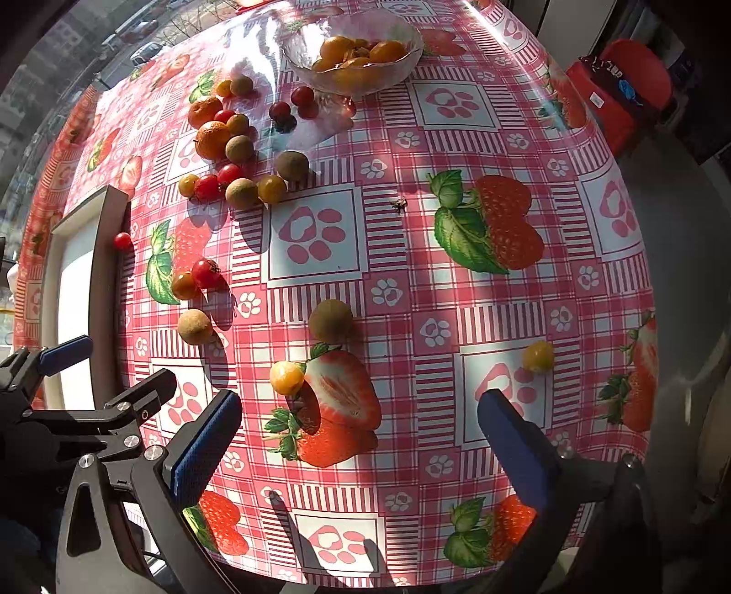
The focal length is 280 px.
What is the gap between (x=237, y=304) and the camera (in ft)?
0.616

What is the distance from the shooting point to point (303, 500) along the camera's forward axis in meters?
0.171

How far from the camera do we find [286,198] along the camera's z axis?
0.192 metres

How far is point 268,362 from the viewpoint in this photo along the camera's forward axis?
182mm

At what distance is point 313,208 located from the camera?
188 millimetres

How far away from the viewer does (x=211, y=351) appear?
18.8 cm

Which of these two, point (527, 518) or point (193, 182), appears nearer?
point (527, 518)

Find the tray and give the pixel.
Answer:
(103, 292)

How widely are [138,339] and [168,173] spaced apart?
0.547 ft

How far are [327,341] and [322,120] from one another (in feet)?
0.593

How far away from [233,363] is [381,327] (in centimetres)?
10.7

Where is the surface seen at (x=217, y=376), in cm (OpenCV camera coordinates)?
(-10.5, 4.8, 18.5)

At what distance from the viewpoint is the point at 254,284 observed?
187 mm

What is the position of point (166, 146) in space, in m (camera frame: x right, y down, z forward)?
(-0.215, -0.185, 0.219)

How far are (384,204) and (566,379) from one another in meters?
0.179

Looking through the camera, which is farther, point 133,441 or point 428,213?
point 428,213

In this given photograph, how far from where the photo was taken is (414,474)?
16.4 cm
